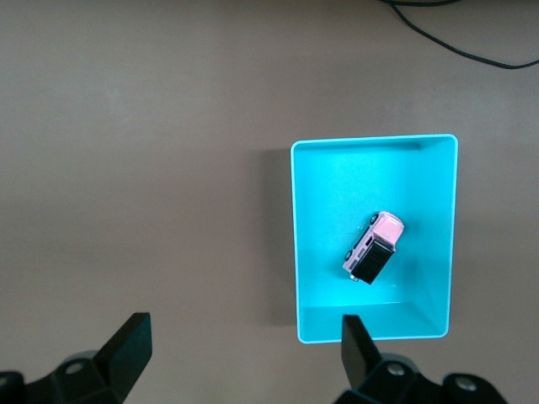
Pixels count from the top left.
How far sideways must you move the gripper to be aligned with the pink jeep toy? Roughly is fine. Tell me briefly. Roughly 18 cm right.
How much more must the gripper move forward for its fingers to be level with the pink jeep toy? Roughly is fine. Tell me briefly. That'd be 37 cm.
